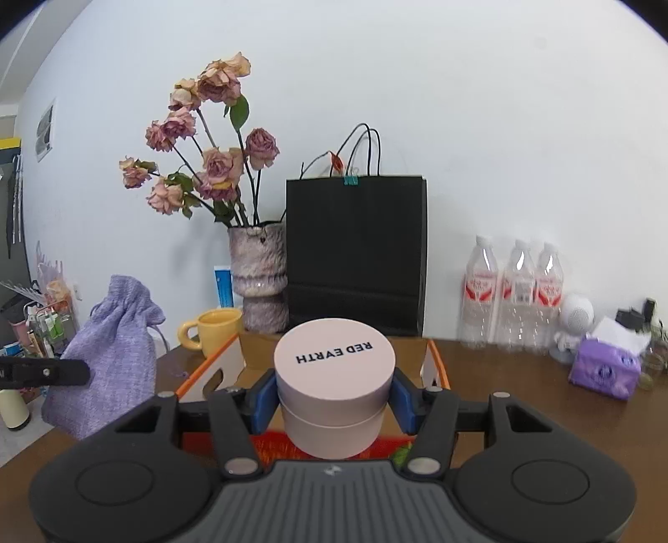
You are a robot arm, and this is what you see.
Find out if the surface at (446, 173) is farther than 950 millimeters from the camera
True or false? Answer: false
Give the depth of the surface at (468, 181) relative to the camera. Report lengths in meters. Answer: 0.532 meters
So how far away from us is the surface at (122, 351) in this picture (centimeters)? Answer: 18.8 centimeters
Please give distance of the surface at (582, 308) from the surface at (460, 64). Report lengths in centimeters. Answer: 53.8 centimeters
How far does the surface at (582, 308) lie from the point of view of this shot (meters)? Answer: 0.457 meters
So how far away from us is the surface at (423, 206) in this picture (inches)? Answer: 18.2 inches
